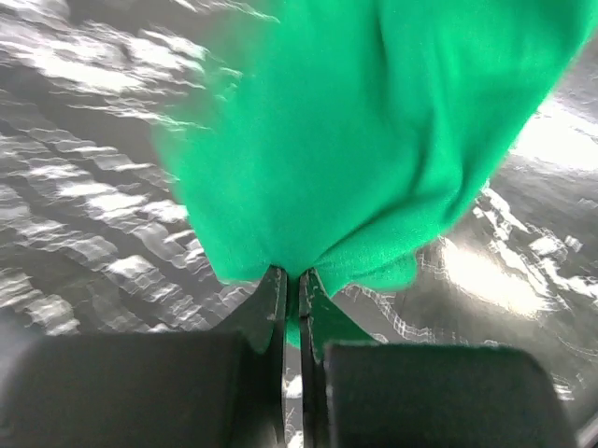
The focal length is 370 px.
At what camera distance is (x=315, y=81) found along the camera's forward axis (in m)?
0.236

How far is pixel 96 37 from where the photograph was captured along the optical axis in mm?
278

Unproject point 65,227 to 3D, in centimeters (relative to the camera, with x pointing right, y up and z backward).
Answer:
(-22.1, 0.0, -34.1)

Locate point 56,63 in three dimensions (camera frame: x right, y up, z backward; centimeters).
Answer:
(-19.9, 13.4, -29.4)

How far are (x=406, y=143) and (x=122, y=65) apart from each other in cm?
22.4

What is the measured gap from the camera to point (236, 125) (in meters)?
0.265

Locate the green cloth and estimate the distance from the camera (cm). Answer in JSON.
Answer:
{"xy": [374, 140], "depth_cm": 22.4}

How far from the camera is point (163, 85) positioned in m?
0.276

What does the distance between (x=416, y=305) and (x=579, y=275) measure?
0.108 meters

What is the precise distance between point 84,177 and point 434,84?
0.958 ft

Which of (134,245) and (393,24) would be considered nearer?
(393,24)

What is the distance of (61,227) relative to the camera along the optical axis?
342mm

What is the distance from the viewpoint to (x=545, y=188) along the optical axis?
0.757 ft

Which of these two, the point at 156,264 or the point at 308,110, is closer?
the point at 308,110

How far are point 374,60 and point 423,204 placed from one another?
0.093 meters

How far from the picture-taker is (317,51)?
0.233 metres

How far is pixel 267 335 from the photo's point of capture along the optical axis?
0.079 meters

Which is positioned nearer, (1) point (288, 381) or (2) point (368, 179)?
(2) point (368, 179)
